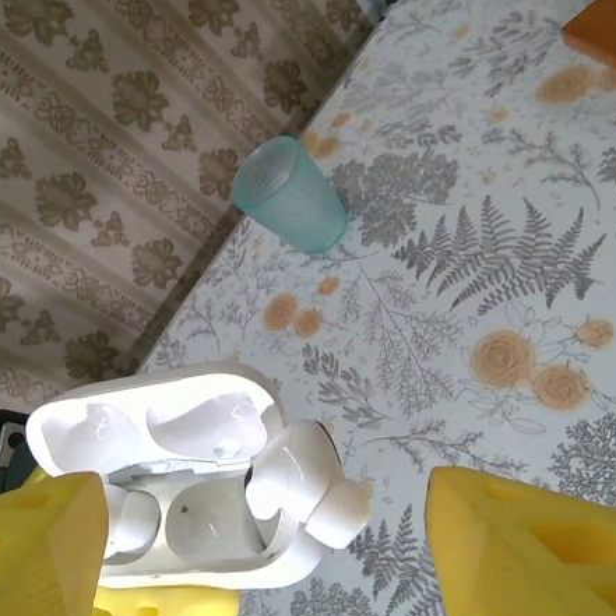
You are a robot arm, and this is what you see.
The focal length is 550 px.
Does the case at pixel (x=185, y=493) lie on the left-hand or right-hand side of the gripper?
left

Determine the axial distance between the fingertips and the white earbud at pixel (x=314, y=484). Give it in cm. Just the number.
0.6

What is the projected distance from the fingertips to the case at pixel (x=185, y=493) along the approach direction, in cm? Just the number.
1.6

